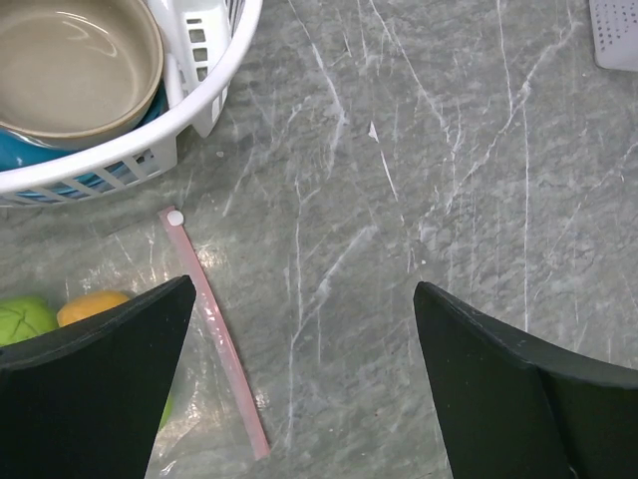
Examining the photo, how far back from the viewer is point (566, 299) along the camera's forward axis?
0.489 meters

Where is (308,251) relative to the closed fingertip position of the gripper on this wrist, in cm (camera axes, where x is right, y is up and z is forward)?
(-0.4, 0.7, 27.4)

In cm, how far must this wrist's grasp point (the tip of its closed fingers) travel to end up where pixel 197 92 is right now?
17.1

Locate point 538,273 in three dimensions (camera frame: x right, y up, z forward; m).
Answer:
(0.277, -0.040, 0.484)

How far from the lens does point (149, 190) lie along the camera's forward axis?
0.394 meters

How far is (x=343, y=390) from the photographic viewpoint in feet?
1.361

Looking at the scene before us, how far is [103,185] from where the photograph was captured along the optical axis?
0.333 metres

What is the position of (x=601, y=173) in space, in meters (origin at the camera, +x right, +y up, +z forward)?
(0.387, 0.094, 0.526)

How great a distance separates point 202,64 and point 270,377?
33.7 centimetres

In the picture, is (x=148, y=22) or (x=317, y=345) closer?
(x=148, y=22)

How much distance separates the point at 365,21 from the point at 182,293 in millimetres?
453

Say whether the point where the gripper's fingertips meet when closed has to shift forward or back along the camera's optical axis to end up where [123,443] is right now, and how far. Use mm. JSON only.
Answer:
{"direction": "back", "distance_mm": 50}

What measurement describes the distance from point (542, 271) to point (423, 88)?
27.3 cm

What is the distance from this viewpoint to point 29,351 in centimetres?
7.7

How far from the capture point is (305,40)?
45.2 cm

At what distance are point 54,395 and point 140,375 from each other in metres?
0.035

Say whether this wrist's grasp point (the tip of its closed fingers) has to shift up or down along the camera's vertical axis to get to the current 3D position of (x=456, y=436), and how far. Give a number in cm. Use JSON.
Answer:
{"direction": "down", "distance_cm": 3.5}

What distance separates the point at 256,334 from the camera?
40.2 centimetres

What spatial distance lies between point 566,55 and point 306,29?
14.53 inches

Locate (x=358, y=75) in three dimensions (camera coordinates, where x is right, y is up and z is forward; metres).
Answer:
(0.048, 0.198, 0.462)

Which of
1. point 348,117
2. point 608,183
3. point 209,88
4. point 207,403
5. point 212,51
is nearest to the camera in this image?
point 209,88

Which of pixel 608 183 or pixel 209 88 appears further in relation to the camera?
pixel 608 183

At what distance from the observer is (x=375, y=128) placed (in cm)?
45.8

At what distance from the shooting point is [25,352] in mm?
76

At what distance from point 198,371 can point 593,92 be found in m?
0.626

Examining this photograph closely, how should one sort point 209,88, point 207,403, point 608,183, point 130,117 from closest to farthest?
point 209,88
point 130,117
point 207,403
point 608,183
